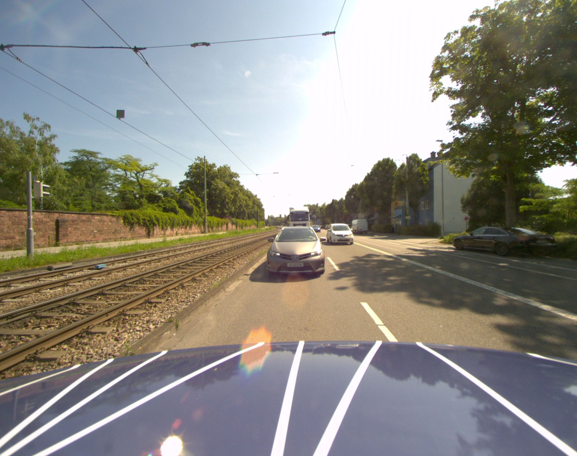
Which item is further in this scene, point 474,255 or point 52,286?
point 474,255

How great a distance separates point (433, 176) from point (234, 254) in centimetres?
2951

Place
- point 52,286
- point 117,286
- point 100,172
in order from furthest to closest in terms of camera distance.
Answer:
point 100,172
point 52,286
point 117,286

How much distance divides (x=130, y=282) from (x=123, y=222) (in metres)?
15.6

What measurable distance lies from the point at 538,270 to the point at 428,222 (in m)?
26.7

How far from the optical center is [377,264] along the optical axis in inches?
348

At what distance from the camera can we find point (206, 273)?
777 centimetres

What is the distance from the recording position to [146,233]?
22.0 m

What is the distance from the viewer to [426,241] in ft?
67.2

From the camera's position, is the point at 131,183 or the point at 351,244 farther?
the point at 131,183

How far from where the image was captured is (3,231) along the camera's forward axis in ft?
39.3

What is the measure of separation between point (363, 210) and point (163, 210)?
137 ft

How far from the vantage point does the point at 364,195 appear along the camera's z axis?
164 feet

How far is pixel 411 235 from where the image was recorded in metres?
29.6

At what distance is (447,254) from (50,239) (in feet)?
73.6

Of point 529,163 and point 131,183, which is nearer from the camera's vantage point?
point 529,163

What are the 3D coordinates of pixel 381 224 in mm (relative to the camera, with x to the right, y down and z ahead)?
(16518, -559, 39400)

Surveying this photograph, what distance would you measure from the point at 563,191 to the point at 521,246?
1094 centimetres

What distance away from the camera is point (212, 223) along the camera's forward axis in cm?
3809

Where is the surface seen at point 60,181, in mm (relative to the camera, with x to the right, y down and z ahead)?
(-25871, -5280, 27710)

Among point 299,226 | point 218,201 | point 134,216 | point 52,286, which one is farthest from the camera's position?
point 218,201

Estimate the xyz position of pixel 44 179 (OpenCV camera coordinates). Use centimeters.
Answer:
(-2723, -546, 2744)

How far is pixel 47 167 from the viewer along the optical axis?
90.2ft
